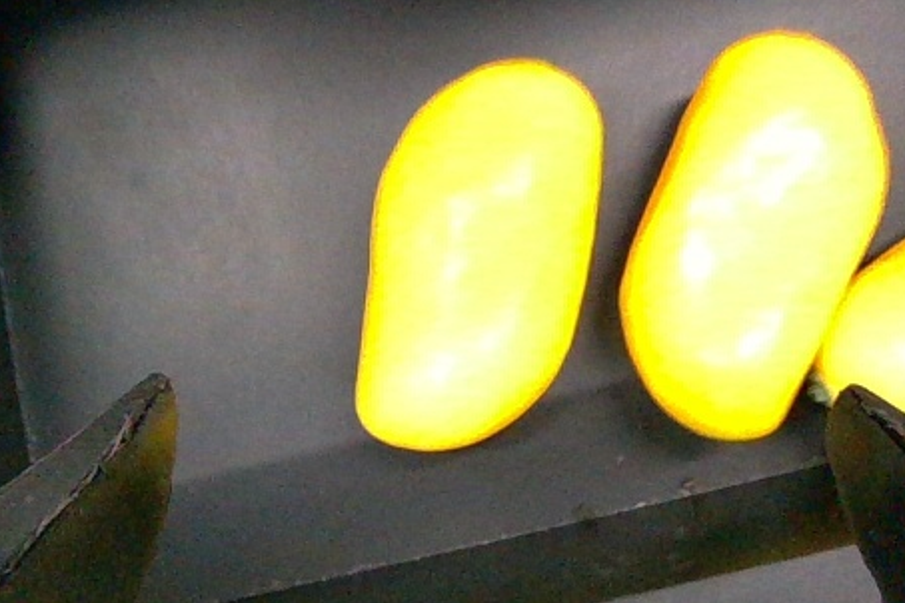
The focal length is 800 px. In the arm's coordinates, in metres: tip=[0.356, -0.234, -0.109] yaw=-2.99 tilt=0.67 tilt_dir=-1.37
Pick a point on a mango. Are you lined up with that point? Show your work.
Mango: pixel (484, 252)
Where the gripper would land if lowered straight down: (483, 382)
Gap right in the image ≈ 0.000 m
Gap up in the image ≈ 0.029 m
Image right, in the arm's axes = (cos(yaw), sin(yaw)) = (cos(-2.99), sin(-2.99)) = (-0.989, -0.151)
Image up, in the arm's axes = (-sin(yaw), cos(yaw)) = (0.151, -0.989)
Move = gap right × image right + gap up × image up = 0.000 × (-0.989, -0.151) + 0.029 × (0.151, -0.989) = (0.004, -0.029) m
Goal = tip + move = (0.356, -0.234) + (0.004, -0.029) = (0.360, -0.263) m
Length of the move = √(0.004² + (-0.029)²) = 0.029 m
Lined up (within 0.02 m)? 0.029 ≥ 0.02, so no
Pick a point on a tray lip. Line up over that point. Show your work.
Tray lip: pixel (598, 532)
Where the gripper would land if lowered straight down: (483, 382)
Gap right in the image ≈ 0.030 m
Gap up in the image ≈ -0.037 m
Image right, in the arm's axes = (cos(yaw), sin(yaw)) = (cos(-2.99), sin(-2.99)) = (-0.989, -0.151)
Image up, in the arm's axes = (-sin(yaw), cos(yaw)) = (0.151, -0.989)
Move = gap right × image right + gap up × image up = 0.030 × (-0.989, -0.151) + (-0.037) × (0.151, -0.989) = (-0.035, 0.032) m
Goal = tip + move = (0.356, -0.234) + (-0.035, 0.032) = (0.321, -0.202) m
Length of the move = √((-0.035)² + 0.032²) = 0.047 m
Already lined up (within 0.02 m)? 0.047 ≥ 0.02, so no
